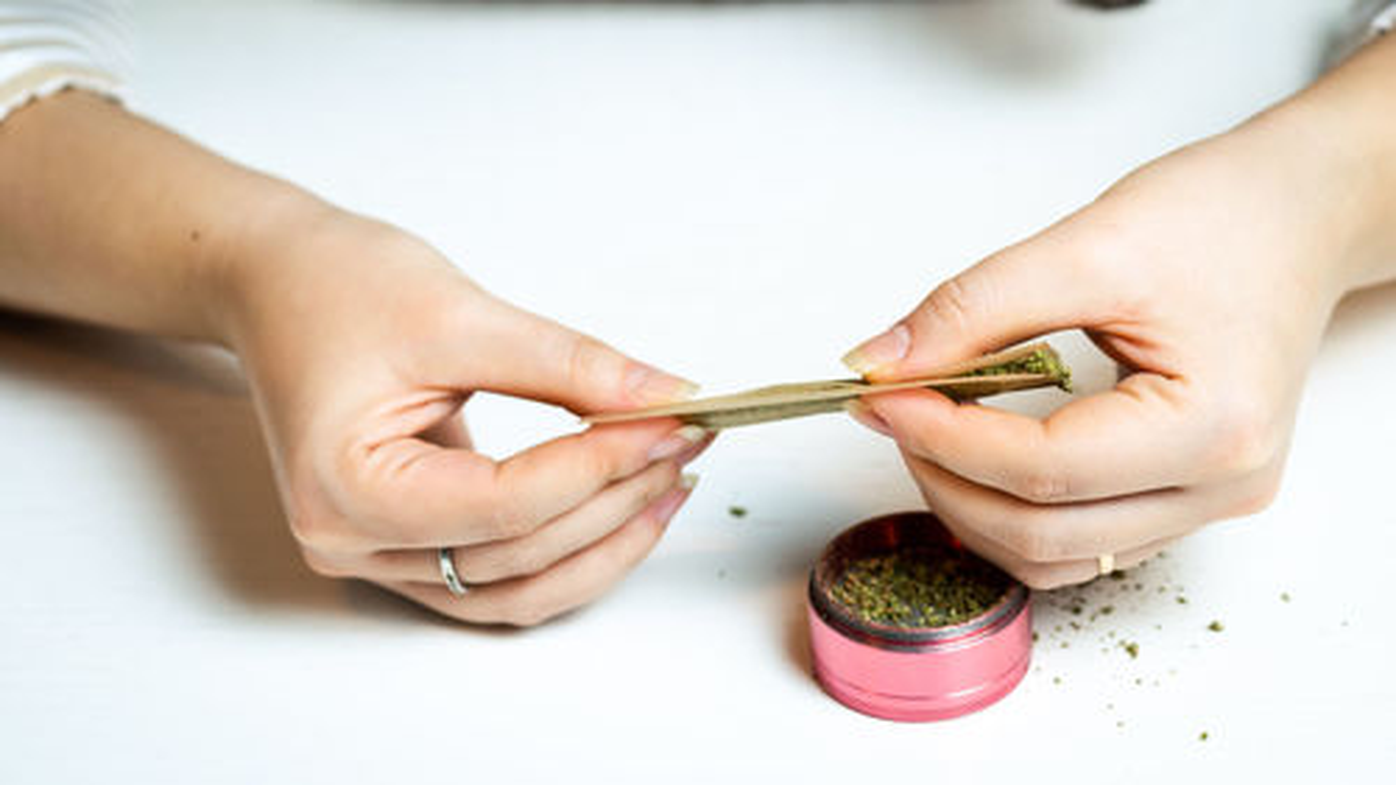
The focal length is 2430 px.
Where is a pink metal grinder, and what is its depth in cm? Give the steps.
Position in the image: (914, 652)
Endpoints: (811, 590), (1014, 685)
Size in pixels = sqrt((1014 - 811)^2 + (685 - 590)^2) = 224 px
Physical size: about 5.0 cm
Depth = focal length * physical size / size in pixels = 2430 * 5.0 / 224 = 54.2 cm
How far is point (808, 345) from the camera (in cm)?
68.2
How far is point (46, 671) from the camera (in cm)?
59.4
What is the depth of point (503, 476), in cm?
54.2
